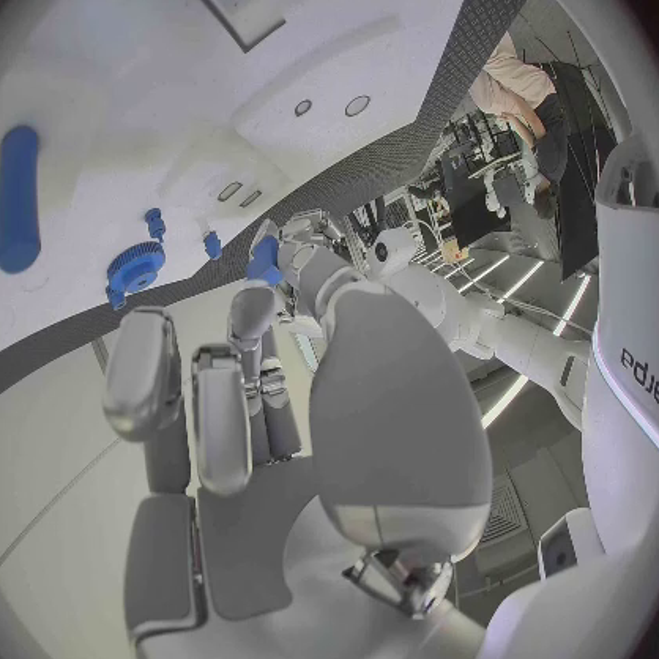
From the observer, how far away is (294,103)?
10.4cm

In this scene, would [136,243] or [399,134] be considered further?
[399,134]

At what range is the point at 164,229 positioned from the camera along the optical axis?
0.127 metres

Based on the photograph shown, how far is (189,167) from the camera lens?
10.9 cm

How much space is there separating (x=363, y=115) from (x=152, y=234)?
7.56 inches

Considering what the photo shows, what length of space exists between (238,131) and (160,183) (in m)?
0.062

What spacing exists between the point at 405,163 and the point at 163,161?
0.429 m

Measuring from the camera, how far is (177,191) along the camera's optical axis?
0.121 m

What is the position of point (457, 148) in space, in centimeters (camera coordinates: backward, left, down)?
(-155.3, -124.3, -135.2)

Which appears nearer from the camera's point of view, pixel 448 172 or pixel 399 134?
pixel 399 134

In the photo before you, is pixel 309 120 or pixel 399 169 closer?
pixel 309 120

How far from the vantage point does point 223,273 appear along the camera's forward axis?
1.468 ft

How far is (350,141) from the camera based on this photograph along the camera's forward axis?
18.8 centimetres

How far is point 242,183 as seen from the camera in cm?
16.1

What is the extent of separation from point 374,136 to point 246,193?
14.8cm

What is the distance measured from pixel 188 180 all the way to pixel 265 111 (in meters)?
0.070

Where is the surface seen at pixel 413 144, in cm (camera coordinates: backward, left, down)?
(-29.2, -14.6, -24.5)

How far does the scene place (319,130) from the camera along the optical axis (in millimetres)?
145

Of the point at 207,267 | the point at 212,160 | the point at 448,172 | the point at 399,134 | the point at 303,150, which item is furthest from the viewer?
the point at 448,172

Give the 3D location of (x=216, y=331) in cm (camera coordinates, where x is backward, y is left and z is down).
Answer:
(-111.2, 64.6, 0.9)

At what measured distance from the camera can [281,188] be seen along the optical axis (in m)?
0.221

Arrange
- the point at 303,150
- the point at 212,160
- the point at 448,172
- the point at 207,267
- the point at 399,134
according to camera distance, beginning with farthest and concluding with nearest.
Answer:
the point at 448,172, the point at 207,267, the point at 399,134, the point at 303,150, the point at 212,160

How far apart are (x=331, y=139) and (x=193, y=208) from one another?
13.7cm
